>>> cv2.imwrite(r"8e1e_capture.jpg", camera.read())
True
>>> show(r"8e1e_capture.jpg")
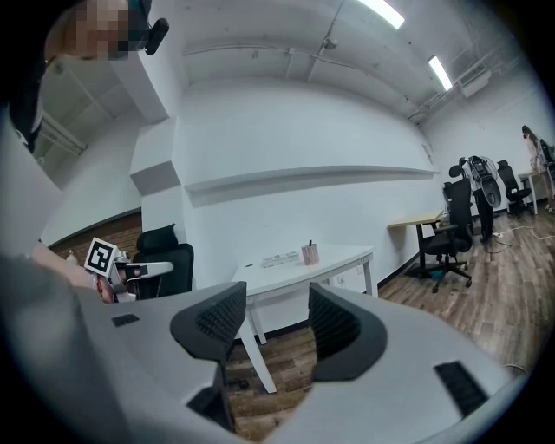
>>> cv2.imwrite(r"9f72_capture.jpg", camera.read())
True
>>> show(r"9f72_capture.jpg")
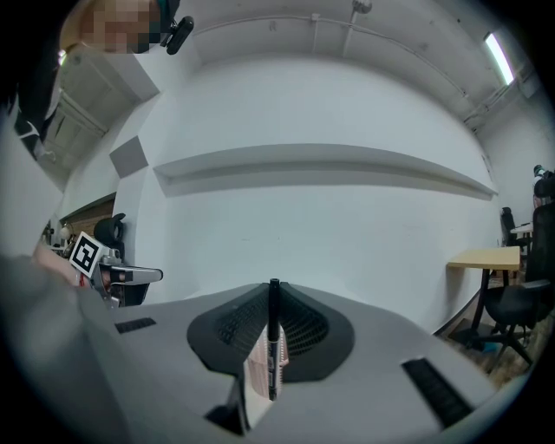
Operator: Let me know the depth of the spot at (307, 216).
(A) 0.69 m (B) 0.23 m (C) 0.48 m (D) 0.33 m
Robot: A
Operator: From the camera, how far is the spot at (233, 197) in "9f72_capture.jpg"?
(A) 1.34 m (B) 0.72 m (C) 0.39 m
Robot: B
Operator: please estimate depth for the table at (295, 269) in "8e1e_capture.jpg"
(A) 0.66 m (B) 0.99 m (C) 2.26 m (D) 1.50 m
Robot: A
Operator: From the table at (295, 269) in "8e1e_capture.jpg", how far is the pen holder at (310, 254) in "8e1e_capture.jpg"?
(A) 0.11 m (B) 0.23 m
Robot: A
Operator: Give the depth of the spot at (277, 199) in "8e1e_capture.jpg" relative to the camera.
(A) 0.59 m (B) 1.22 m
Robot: B
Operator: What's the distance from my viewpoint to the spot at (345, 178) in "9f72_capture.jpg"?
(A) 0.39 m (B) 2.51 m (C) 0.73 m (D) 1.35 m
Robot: C
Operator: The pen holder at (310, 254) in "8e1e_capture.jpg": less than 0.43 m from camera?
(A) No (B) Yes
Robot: A
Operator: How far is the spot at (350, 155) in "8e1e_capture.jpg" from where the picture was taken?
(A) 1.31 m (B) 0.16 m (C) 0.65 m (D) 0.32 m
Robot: A
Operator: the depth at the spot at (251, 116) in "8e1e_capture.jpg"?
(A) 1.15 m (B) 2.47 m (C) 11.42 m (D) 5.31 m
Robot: A
